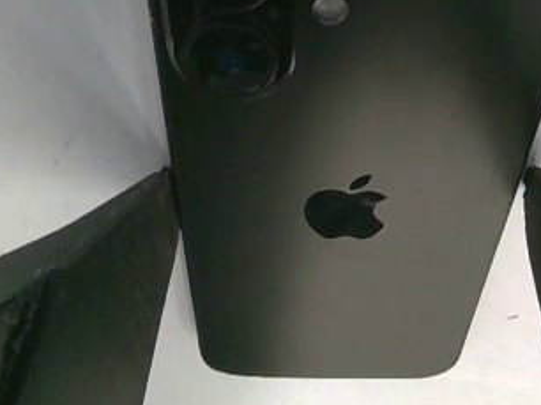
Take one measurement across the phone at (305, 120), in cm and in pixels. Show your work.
Real span ~ 7.1 cm
Edge pixels: (164, 112), (535, 133)
Apparent span = sqrt((535 - 164)**2 + (133 - 112)**2) = 372 px
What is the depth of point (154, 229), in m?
0.13
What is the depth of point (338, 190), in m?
0.14
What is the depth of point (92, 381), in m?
0.10
